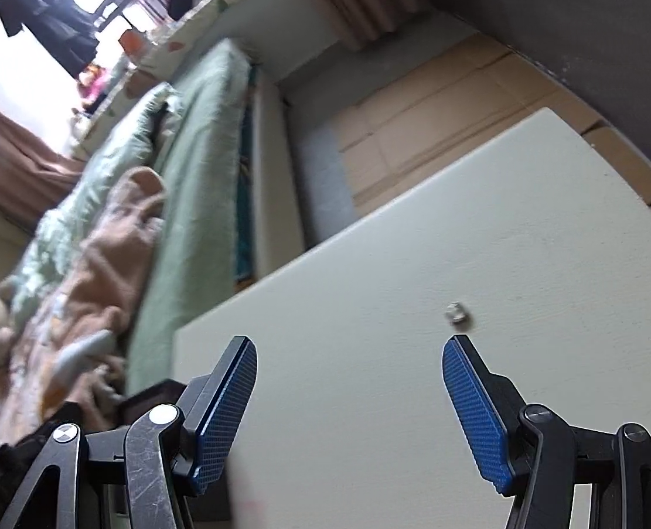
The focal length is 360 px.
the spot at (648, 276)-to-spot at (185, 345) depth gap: 0.229m
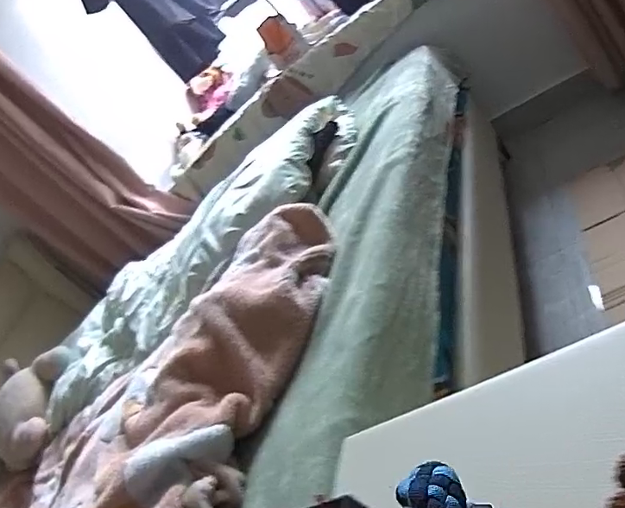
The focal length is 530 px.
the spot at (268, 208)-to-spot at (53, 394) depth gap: 0.524m
